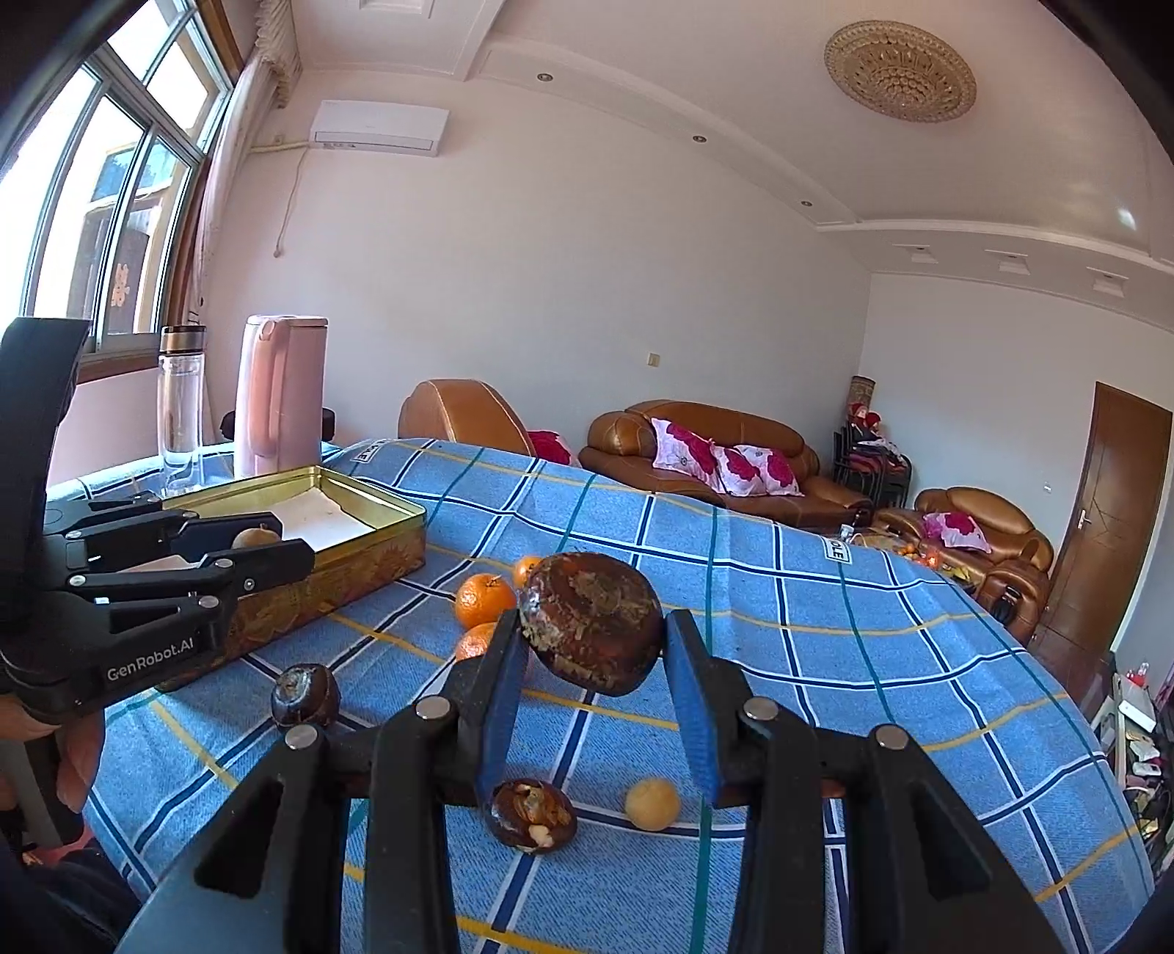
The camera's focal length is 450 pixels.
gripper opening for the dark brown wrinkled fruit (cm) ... 3.6
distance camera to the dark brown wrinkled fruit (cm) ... 10.7
